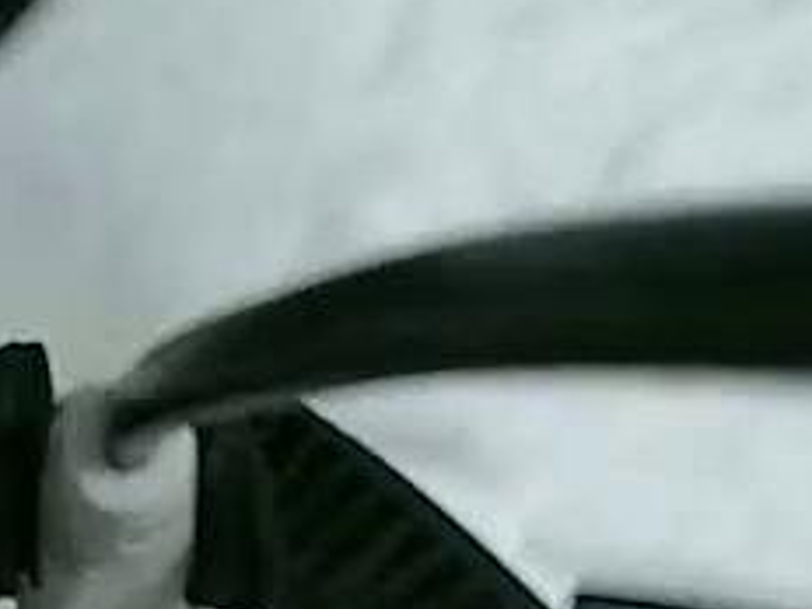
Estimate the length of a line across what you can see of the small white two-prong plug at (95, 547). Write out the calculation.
Actual size ≈ 1.2 cm
Edges: (40, 547), (194, 547)
Size in pixels = 194 - 40 = 154 px
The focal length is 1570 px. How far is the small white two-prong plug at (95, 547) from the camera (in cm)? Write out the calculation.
Depth = focal length · actual size / size in pixels = 1570 · 1.2 / 154 = 12.2 cm
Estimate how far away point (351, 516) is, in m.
0.114
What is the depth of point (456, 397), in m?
0.244
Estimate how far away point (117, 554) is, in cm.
12.2
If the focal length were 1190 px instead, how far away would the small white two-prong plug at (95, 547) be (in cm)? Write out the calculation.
Depth = focal length · actual size / size in pixels = 1190 · 1.2 / 154 = 9.3 cm
